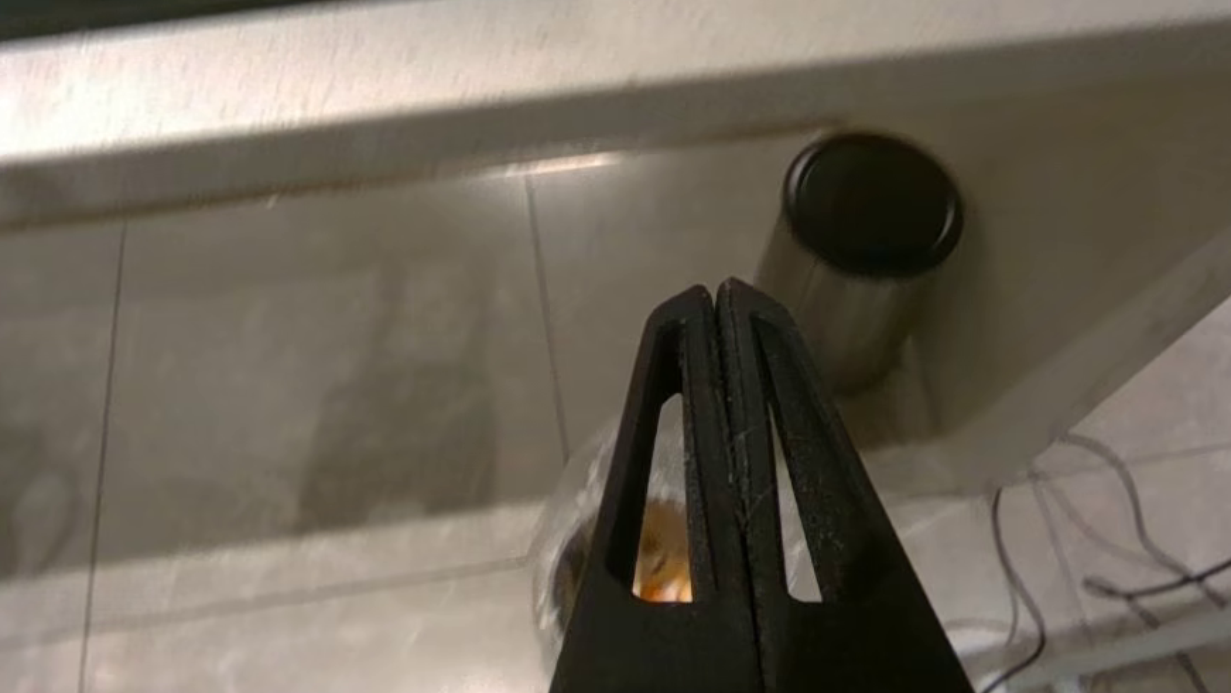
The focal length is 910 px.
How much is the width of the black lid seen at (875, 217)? Somewhere near 20.1 centimeters.
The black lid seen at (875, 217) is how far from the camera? Around 101.0 centimeters.
